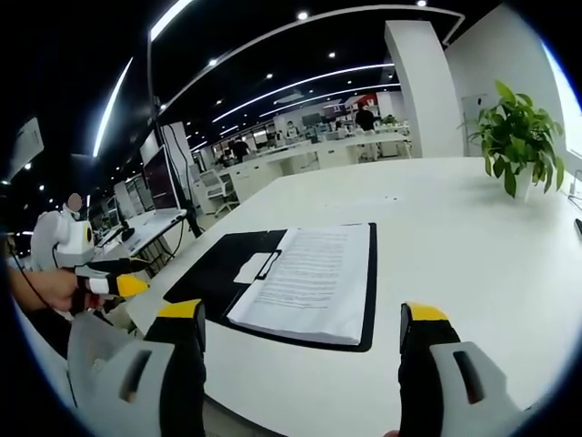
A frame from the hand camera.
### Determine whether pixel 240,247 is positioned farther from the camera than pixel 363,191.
no

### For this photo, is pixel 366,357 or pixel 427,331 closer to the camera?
pixel 427,331

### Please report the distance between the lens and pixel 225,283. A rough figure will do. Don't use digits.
thirty-nine centimetres

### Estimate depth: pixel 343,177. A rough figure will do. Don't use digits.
eighty-eight centimetres

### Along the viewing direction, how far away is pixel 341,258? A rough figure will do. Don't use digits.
thirty-six centimetres

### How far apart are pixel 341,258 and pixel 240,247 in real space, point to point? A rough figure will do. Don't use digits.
thirty centimetres

